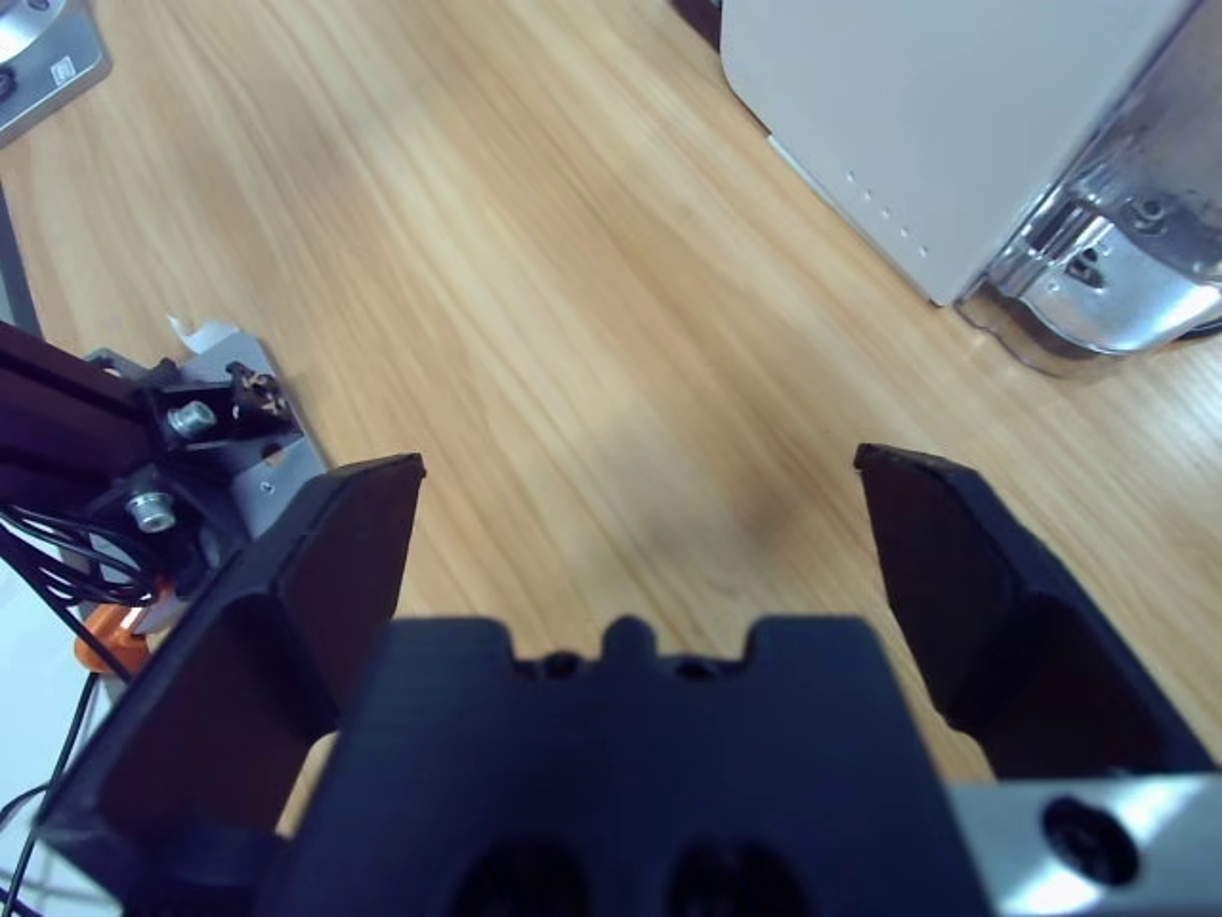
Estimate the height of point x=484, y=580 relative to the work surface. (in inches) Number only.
0.0
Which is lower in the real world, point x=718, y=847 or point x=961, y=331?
point x=961, y=331
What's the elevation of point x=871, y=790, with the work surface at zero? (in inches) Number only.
7.5
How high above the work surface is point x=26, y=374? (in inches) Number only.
3.7
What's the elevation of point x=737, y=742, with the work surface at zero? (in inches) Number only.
7.4
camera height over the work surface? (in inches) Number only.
9.5
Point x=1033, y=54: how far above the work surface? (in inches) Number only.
4.3
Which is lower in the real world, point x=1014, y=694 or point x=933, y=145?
point x=933, y=145
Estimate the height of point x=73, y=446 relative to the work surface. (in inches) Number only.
2.8
